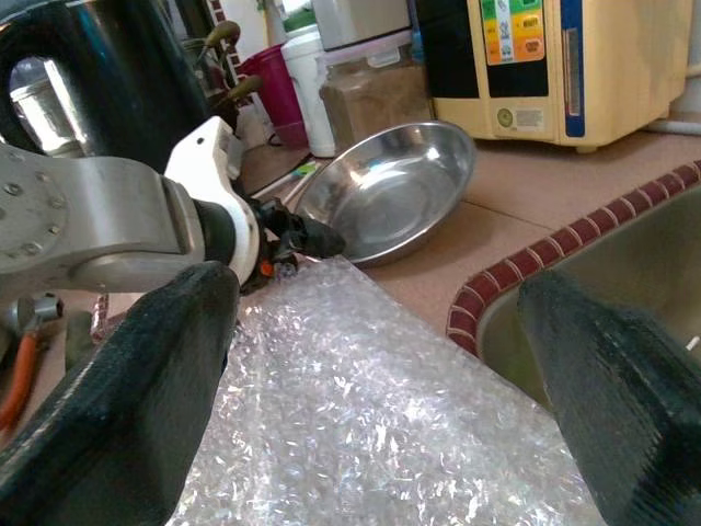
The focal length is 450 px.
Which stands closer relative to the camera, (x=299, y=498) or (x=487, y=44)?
(x=299, y=498)

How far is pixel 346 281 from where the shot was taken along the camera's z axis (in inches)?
10.22

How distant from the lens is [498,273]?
11.54 inches

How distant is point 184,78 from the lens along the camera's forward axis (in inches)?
18.75

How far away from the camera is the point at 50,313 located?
0.62 m

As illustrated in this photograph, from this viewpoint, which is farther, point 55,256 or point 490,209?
point 490,209

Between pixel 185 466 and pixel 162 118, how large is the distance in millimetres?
464

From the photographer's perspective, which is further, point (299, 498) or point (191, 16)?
point (191, 16)

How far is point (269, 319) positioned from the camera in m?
0.25

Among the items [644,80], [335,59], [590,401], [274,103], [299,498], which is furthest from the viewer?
[274,103]

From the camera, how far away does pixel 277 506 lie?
155mm

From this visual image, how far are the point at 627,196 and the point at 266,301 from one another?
0.915 ft

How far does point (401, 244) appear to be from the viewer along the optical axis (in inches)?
12.73

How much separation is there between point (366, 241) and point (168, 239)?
7.49 inches

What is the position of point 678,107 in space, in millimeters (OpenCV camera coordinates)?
(336, -152, 443)

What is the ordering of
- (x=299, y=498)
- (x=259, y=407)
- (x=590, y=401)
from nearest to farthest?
1. (x=590, y=401)
2. (x=299, y=498)
3. (x=259, y=407)

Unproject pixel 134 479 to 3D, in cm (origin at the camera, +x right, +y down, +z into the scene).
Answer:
(-2.9, 3.0, 5.9)

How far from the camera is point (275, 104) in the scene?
73.5 cm

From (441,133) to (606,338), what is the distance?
33.8 centimetres

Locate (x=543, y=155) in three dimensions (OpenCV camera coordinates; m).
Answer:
(0.199, -0.104, 0.445)

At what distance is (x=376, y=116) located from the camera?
0.51 m

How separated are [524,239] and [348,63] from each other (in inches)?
11.83

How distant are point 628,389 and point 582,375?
1.3 centimetres
